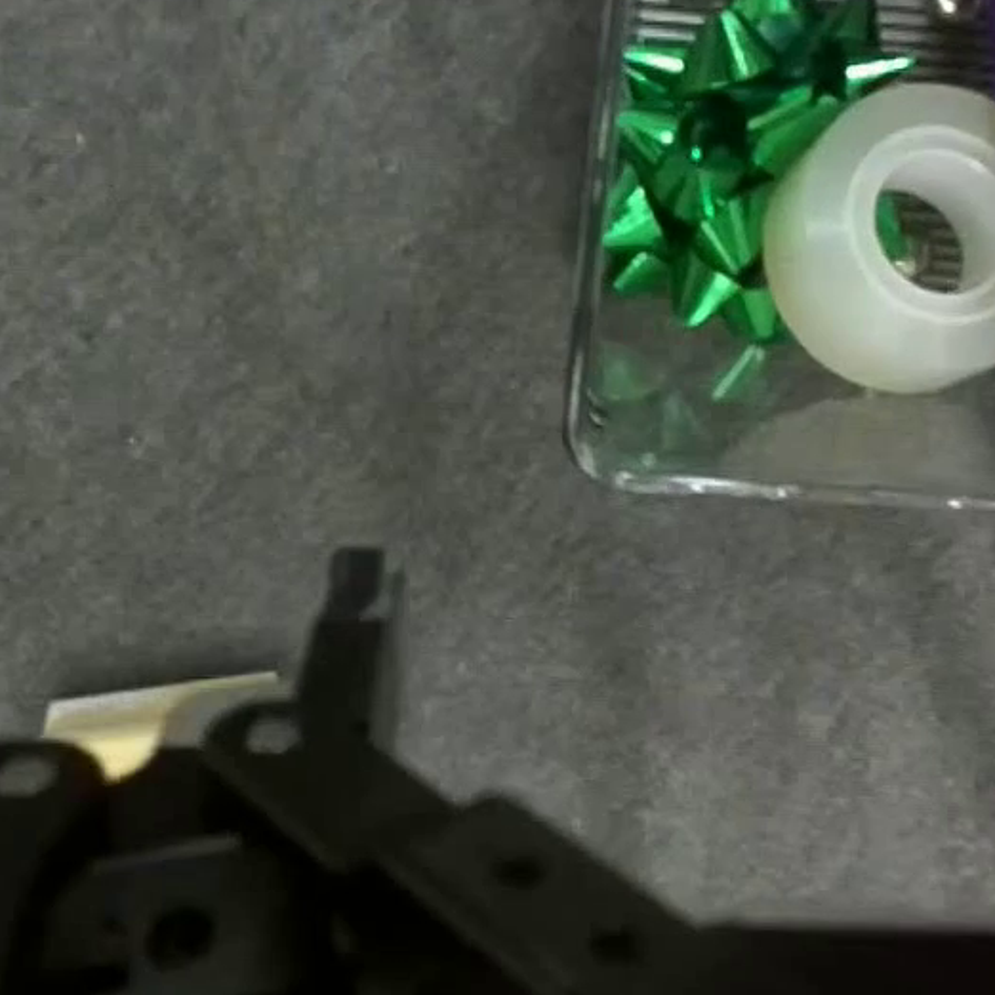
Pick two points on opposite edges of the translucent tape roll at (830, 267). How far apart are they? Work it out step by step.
Physical span ≈ 5.4 cm
Edges: (867, 97), (927, 394)
Span in the image = sqrt((927 - 867)^2 + (394 - 97)^2) = 303 px
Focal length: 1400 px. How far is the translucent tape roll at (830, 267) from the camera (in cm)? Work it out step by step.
Depth = focal length * physical span / span in the image = 1400 * 5.4 / 303 = 25.0 cm
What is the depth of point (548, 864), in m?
0.09
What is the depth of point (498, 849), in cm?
9.3
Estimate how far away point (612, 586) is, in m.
0.32
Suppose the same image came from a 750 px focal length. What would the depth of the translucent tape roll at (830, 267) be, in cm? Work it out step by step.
Depth = focal length * physical span / span in the image = 750 * 5.4 / 303 = 13.4 cm
